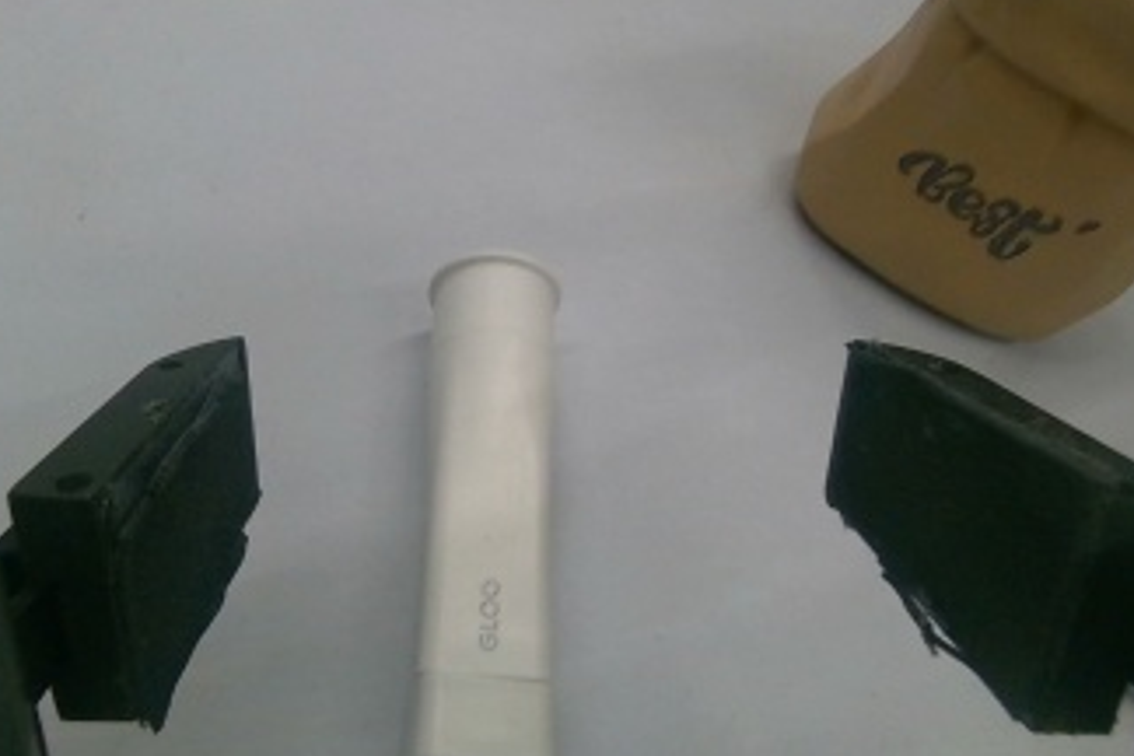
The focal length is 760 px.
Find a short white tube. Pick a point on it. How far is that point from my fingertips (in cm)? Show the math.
Where the fingertips would meet: at (533, 384), depth ≈ 11.2 cm
Short white tube: at (488, 530), depth ≈ 12.1 cm
Forward = object depth - fingertip depth = 12.1 - 11.2 = 0.9 cm
Right of the fingertips ≈ -0.6 cm
Down from the fingertips ≈ 2.3 cm
Total distance = sqrt(forward^2 + right^2 + down^2) = sqrt(0.9^2 + (-0.6)^2 + 2.3^2) = 2.5 cm
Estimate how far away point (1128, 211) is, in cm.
15.3
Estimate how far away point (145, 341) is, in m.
0.155
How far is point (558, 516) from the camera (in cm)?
14.6
